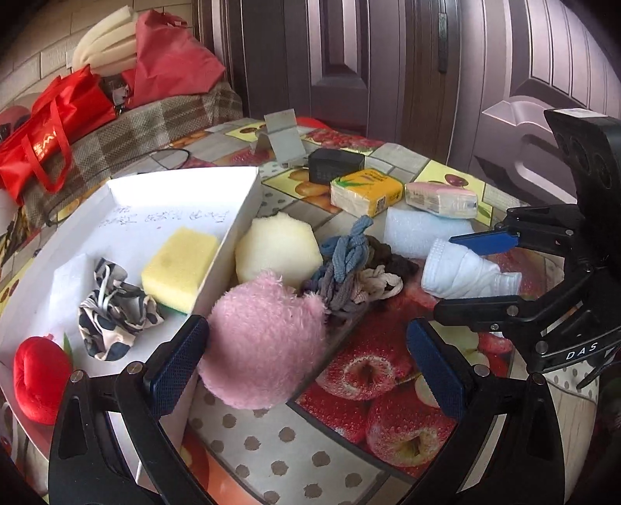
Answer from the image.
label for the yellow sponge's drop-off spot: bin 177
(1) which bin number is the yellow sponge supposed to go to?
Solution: the yellow sponge goes to bin 177.
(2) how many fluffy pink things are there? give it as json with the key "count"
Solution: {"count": 1}
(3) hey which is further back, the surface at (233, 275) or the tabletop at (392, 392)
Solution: The surface at (233, 275).
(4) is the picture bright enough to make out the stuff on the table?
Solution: yes, fairly well lit
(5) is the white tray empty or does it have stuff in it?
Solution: has stuff in it
